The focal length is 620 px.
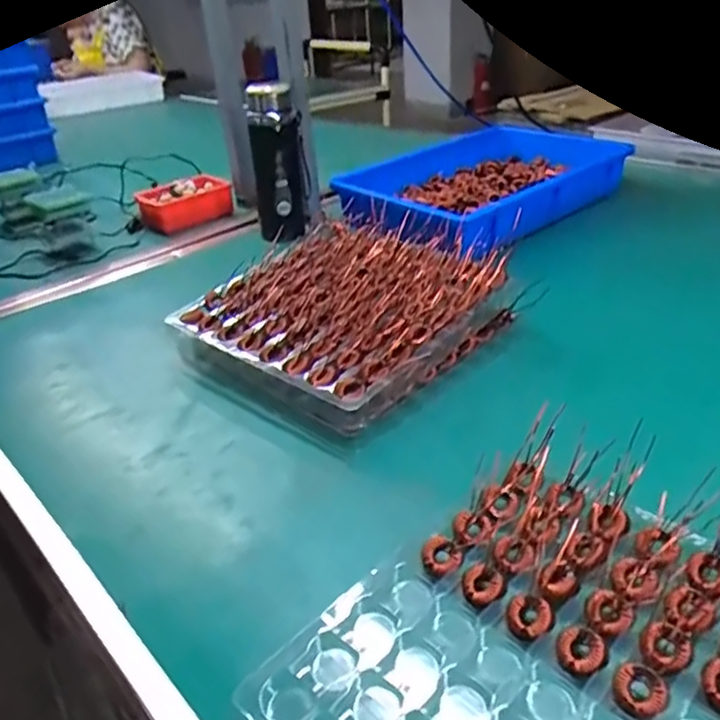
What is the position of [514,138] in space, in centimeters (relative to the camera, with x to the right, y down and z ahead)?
(29.8, -42.8, 120.2)

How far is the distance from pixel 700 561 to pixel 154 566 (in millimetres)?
366

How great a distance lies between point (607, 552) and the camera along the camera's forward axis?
1.356ft

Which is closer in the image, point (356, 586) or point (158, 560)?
point (356, 586)

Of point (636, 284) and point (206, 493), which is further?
point (636, 284)

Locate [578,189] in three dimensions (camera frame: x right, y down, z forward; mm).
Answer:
(343, -267, 977)

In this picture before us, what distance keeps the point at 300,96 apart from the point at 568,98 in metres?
0.92

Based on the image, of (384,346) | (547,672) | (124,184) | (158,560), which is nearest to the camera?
(547,672)

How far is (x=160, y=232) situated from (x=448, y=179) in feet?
1.76

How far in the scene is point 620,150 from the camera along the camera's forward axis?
1033 millimetres

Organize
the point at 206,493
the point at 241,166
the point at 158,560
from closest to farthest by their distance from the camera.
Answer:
the point at 158,560
the point at 206,493
the point at 241,166

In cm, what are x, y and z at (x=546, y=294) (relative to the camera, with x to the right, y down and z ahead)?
(19.9, -6.9, 66.5)

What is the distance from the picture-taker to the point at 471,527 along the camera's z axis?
438 millimetres

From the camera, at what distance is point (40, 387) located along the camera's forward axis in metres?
0.67

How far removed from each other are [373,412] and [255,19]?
0.98 metres

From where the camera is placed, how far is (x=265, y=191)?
100.5 centimetres

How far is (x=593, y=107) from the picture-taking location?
1566 millimetres

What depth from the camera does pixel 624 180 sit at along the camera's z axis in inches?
43.57

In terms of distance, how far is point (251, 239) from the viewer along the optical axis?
3.537 ft

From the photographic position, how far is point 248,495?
0.51m

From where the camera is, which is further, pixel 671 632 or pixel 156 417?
pixel 156 417

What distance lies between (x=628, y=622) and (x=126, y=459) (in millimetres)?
418

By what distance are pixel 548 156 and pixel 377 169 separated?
1.071 feet
